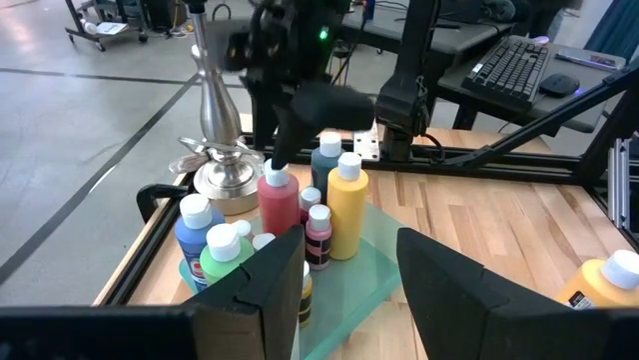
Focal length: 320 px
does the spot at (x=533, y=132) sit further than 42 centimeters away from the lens Yes.
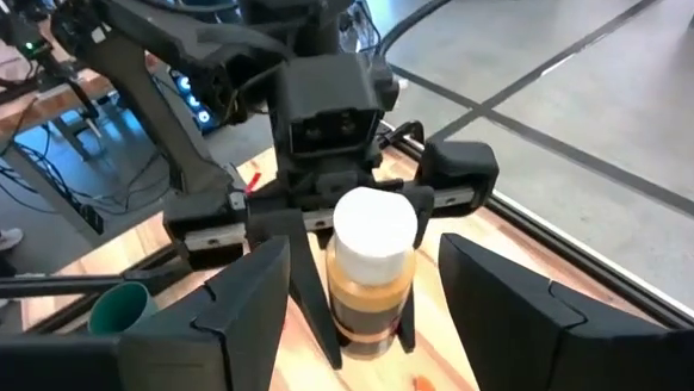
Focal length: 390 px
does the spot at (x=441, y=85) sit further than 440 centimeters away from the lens No.
